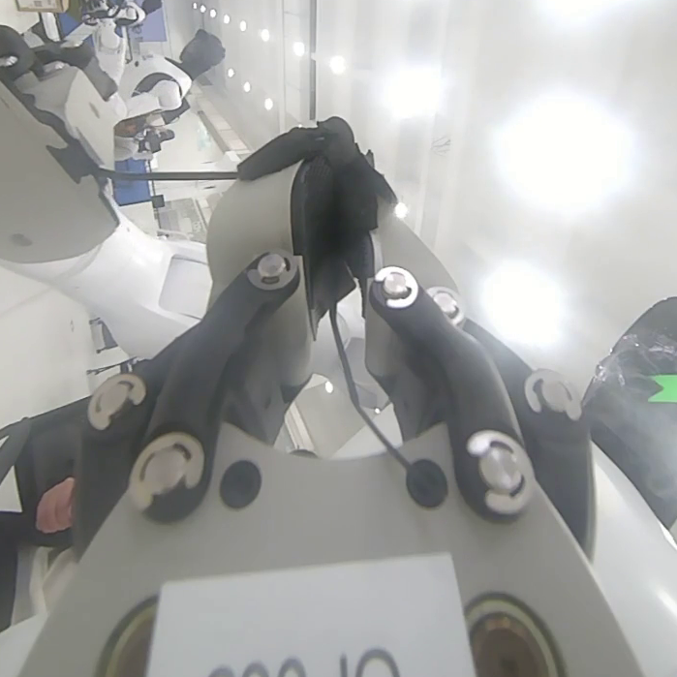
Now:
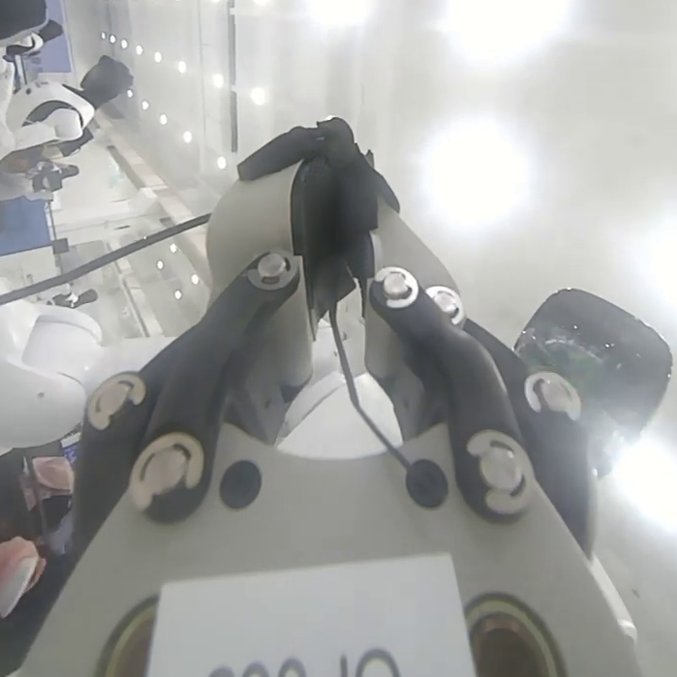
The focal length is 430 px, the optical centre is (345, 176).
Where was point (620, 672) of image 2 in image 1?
on the gripper
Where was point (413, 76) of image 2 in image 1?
[500, 45]
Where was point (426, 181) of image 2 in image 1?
[508, 157]
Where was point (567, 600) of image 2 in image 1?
on the gripper
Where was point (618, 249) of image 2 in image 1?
out of view
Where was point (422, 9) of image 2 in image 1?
out of view
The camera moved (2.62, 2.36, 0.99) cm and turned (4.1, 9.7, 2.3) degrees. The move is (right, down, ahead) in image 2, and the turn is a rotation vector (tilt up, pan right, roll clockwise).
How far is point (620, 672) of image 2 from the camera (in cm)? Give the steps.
Match in image 1: it moves with the camera, so can't triangulate
Estimated depth ≈ 4.6 cm
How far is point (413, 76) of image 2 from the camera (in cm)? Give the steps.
Match in image 1: (500, 45)
Lens distortion: small
With the camera's turn undone = (500, 45) rotated by (-4.1, -9.7, -2.3) degrees = (415, 79)
Parallax in y = 79 - 76 = 3 px, too small to triangulate
Estimated depth ≈ 451.0 cm
